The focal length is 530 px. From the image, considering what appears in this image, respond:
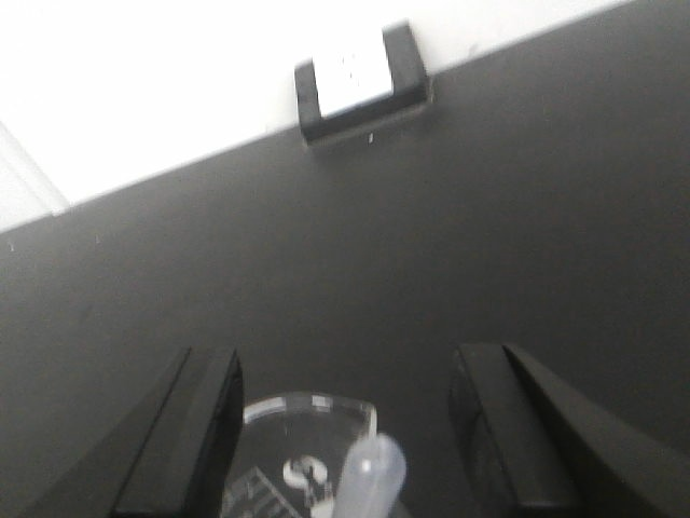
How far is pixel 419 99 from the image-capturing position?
55.8 centimetres

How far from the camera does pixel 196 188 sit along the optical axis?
0.646 m

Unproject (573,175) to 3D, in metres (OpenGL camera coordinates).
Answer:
(0.153, 0.045, -0.361)

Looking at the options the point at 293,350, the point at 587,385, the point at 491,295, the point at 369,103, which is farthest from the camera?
the point at 369,103

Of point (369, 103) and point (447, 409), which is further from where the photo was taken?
point (369, 103)

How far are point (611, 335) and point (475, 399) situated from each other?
18.9cm

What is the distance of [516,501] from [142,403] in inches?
2.48

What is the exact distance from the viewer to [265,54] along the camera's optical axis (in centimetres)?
63.3

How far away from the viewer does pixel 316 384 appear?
1.001 ft

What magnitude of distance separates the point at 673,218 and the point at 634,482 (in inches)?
10.76

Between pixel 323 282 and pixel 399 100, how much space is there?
10.32 inches

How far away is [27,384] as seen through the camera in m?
0.441

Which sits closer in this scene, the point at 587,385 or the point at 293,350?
the point at 587,385

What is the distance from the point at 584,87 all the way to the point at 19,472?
1.679 feet

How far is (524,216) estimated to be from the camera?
0.347m

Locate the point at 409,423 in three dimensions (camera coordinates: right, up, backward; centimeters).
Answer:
(3.1, -8.8, -25.7)

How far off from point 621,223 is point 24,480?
402 millimetres

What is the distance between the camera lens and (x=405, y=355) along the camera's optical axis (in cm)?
29.4

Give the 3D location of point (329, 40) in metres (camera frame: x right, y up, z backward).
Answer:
(-0.019, 0.232, -0.615)

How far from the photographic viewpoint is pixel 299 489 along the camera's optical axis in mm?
184

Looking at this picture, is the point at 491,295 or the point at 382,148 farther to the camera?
the point at 382,148

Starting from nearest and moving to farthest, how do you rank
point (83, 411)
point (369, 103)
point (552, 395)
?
point (552, 395), point (83, 411), point (369, 103)

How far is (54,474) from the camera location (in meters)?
0.337
